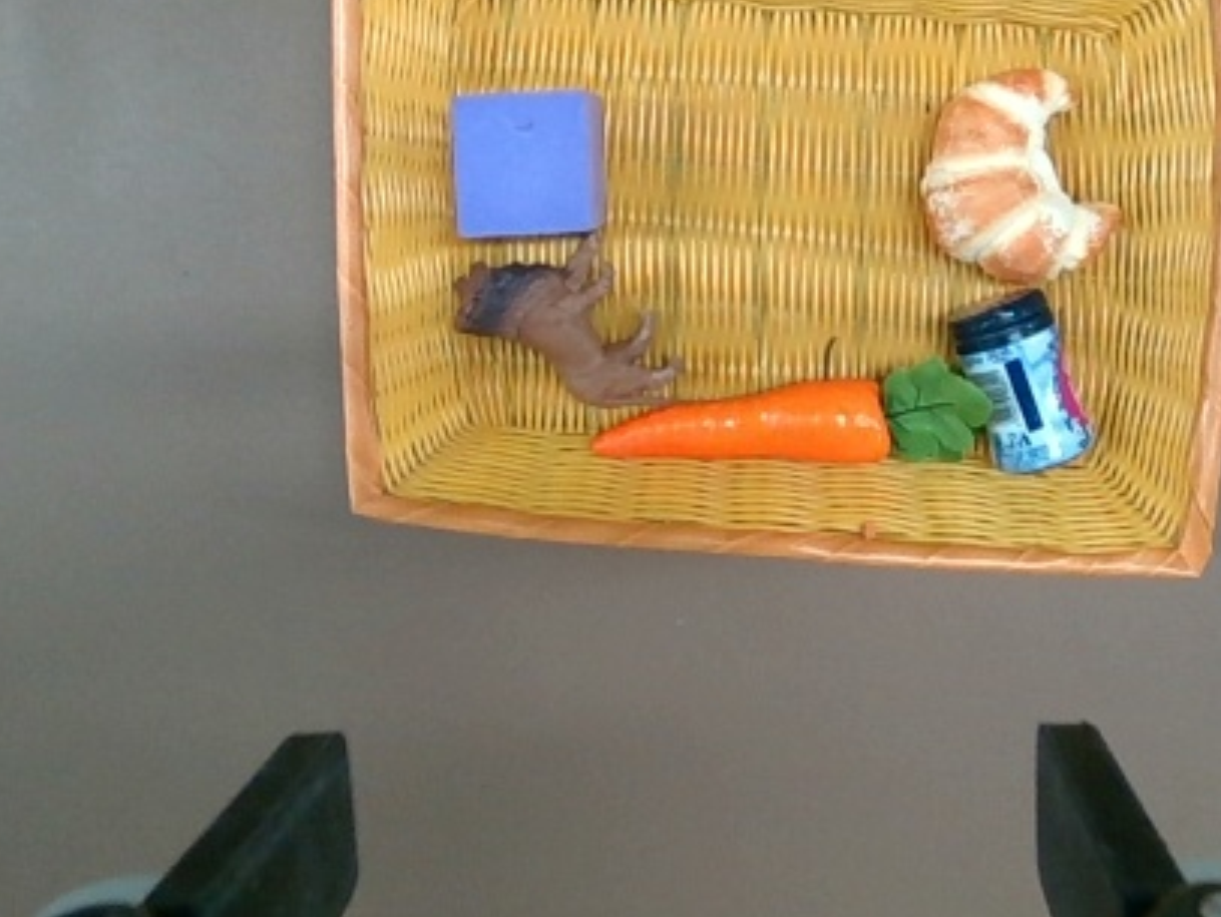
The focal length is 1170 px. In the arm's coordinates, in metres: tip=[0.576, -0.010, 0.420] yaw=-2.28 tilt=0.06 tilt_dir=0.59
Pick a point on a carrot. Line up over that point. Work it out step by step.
Carrot: at (813, 419)
Where the gripper would land: (798, 358)
Error right in the image ≈ 0.008 m
Error up in the image ≈ -0.025 m
Image right, in the arm's axes = (cos(yaw), sin(yaw)) = (cos(-2.28), sin(-2.28)) = (-0.651, -0.759)
Image up, in the arm's axes = (-sin(yaw), cos(yaw)) = (0.759, -0.651)
Move = error right × image right + error up × image up = 0.008 × (-0.651, -0.759) + (-0.025) × (0.759, -0.651) = (-0.024, 0.010) m
Goal = tip + move = (0.576, -0.010) + (-0.024, 0.010) = (0.552, 0.000) m
Distance to move = √((-0.024)² + 0.010²) = 0.026 m
Already lined up (within 0.02 m)? 0.026 ≥ 0.02, so no
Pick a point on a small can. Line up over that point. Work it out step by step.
Small can: at (1005, 338)
Where the gripper would land: (798, 358)
Error right in the image ≈ 0.095 m
Error up in the image ≈ 0.014 m
Image right, in the arm's axes = (cos(yaw), sin(yaw)) = (cos(-2.28), sin(-2.28)) = (-0.651, -0.759)
Image up, in the arm's axes = (-sin(yaw), cos(yaw)) = (0.759, -0.651)
Move = error right × image right + error up × image up = 0.095 × (-0.651, -0.759) + 0.014 × (0.759, -0.651) = (-0.051, -0.081) m
Goal = tip + move = (0.576, -0.010) + (-0.051, -0.081) = (0.525, -0.091) m
Distance to move = √((-0.051)² + (-0.081)²) = 0.096 m
Already lined up (within 0.02 m)? 0.096 ≥ 0.02, so no
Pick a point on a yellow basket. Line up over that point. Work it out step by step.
Yellow basket: at (774, 46)
Where the gripper would land: (798, 358)
Error right in the image ≈ -0.010 m
Error up in the image ≈ 0.151 m
Image right, in the arm's axes = (cos(yaw), sin(yaw)) = (cos(-2.28), sin(-2.28)) = (-0.651, -0.759)
Image up, in the arm's axes = (-sin(yaw), cos(yaw)) = (0.759, -0.651)
Move = error right × image right + error up × image up = -0.010 × (-0.651, -0.759) + 0.151 × (0.759, -0.651) = (0.121, -0.091) m
Goal = tip + move = (0.576, -0.010) + (0.121, -0.091) = (0.697, -0.101) m
Distance to move = √(0.121² + (-0.091)²) = 0.151 m
Already lined up (within 0.02 m)? 0.151 ≥ 0.02, so no
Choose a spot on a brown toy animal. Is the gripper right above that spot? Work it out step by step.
Brown toy animal: at (539, 308)
Where the gripper would land: (798, 358)
Error right in the image ≈ -0.120 m
Error up in the image ≈ 0.029 m
Image right, in the arm's axes = (cos(yaw), sin(yaw)) = (cos(-2.28), sin(-2.28)) = (-0.651, -0.759)
Image up, in the arm's axes = (-sin(yaw), cos(yaw)) = (0.759, -0.651)
Move = error right × image right + error up × image up = -0.120 × (-0.651, -0.759) + 0.029 × (0.759, -0.651) = (0.100, 0.072) m
Goal = tip + move = (0.576, -0.010) + (0.100, 0.072) = (0.676, 0.062) m
Distance to move = √(0.100² + 0.072²) = 0.123 m
Lined up (within 0.02 m)? 0.123 ≥ 0.02, so no
